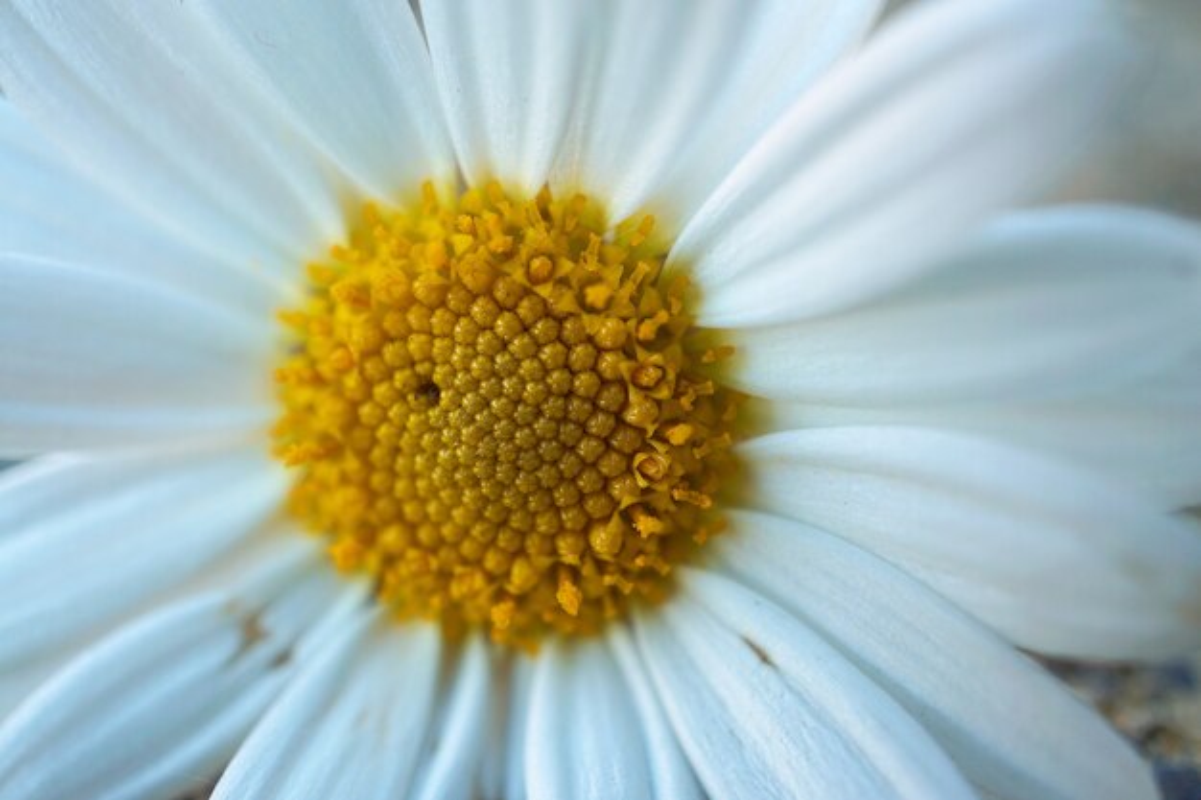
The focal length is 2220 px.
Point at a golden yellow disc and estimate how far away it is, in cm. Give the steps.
Position in the image: (501, 411)
Edges: (352, 238), (662, 595)
Size in the image = sqrt((662 - 352)^2 + (595 - 238)^2) = 473 px
True size: about 1.5 cm
Depth = focal length * true size / size in the image = 2220 * 1.5 / 473 = 7.0 cm
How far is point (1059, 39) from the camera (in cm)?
5.5
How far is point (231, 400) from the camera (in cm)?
7.6
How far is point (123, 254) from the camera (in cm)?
7.3
